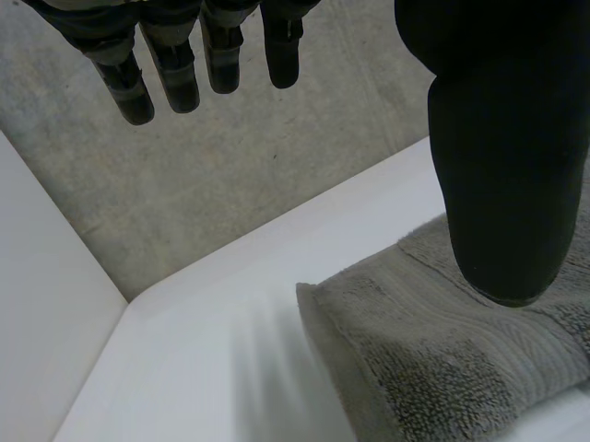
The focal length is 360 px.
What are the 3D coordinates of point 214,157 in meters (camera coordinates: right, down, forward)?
(-0.141, -0.115, 0.627)

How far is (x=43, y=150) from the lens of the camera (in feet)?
1.89

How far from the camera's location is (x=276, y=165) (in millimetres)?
649

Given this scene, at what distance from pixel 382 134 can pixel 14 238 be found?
591 millimetres

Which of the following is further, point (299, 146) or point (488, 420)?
point (299, 146)

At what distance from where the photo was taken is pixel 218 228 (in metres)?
0.66

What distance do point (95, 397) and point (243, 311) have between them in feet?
0.58

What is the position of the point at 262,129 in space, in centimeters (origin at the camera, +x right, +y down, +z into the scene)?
(-5.9, -16.5, 63.0)

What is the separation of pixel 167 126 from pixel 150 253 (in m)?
0.23

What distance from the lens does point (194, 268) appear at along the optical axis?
0.62m

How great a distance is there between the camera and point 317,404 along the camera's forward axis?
0.775 ft

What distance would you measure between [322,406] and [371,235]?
0.765 ft

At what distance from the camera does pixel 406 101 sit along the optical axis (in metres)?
0.67

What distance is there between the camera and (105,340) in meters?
0.51

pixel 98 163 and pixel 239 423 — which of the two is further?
pixel 98 163

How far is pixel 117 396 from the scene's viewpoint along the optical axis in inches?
14.03

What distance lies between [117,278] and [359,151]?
0.50 metres

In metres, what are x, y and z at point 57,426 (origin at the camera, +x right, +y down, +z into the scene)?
(-0.237, 0.202, 0.357)

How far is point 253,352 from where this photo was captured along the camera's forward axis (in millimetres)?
322

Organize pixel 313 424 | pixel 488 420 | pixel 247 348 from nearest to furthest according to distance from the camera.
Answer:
pixel 488 420 < pixel 313 424 < pixel 247 348

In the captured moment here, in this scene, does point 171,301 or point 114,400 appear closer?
point 114,400

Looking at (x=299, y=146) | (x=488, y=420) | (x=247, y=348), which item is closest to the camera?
(x=488, y=420)

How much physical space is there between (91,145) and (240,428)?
1.716 feet
